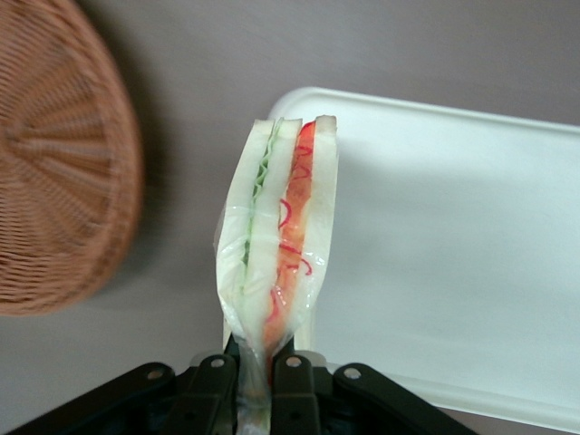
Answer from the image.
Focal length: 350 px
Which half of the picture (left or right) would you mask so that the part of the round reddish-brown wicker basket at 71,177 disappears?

left

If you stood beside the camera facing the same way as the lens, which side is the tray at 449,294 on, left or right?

right

